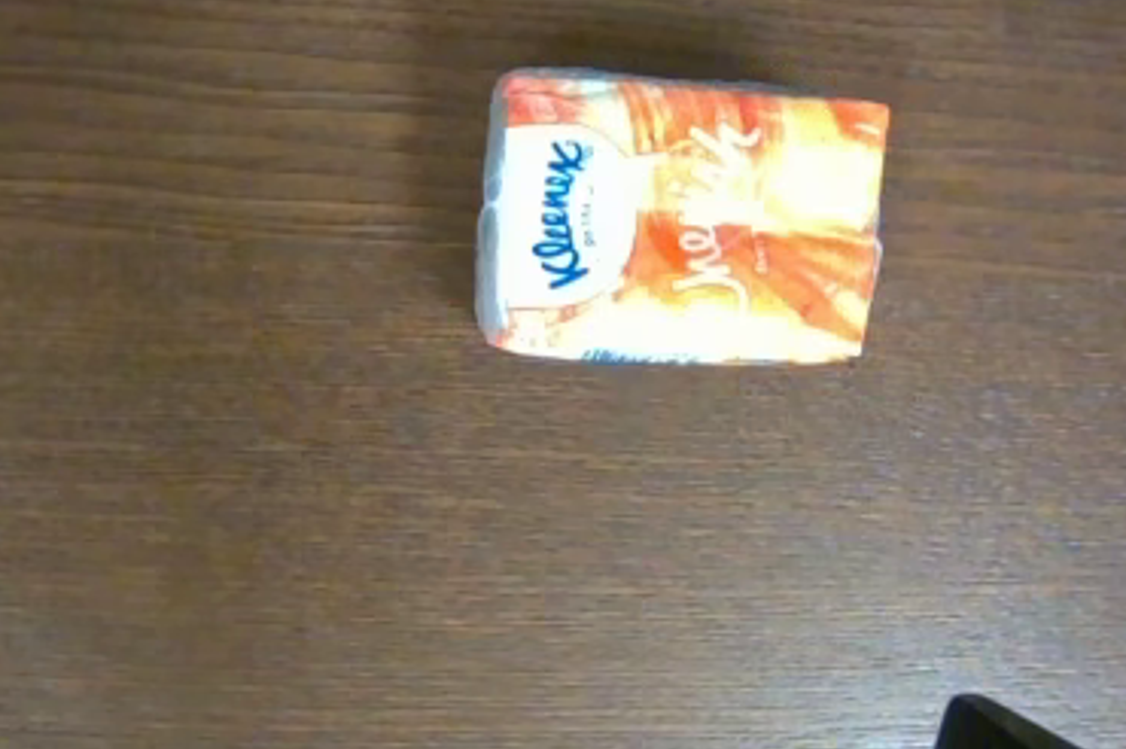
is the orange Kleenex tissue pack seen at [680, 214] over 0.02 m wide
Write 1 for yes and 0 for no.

1

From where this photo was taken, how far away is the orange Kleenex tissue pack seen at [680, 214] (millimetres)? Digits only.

188

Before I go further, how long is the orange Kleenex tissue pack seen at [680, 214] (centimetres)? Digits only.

7.7

